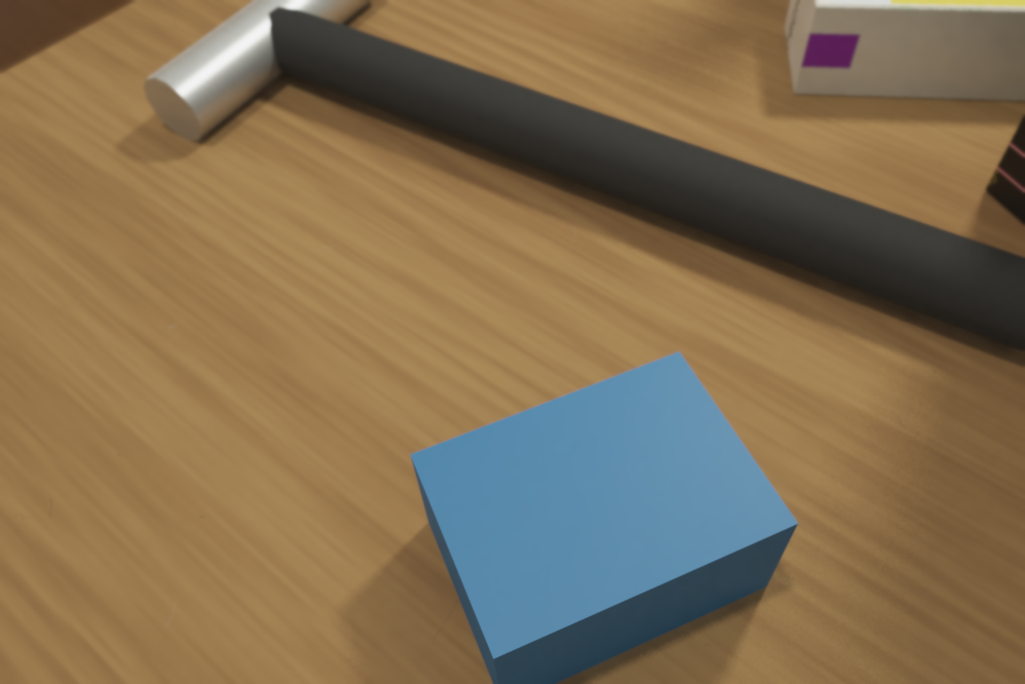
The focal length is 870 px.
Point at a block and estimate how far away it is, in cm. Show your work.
Location: (600, 521)
Edge pixels: (562, 396), (658, 636)
Size in pixels = √((658 - 562)² + (636 - 396)²) = 258 px
True size ≈ 6.0 cm
Depth = focal length × true size / size in pixels = 870 × 6.0 / 258 = 20.2 cm
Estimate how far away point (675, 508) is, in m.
0.190
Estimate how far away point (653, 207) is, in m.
0.284
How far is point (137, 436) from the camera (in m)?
0.249
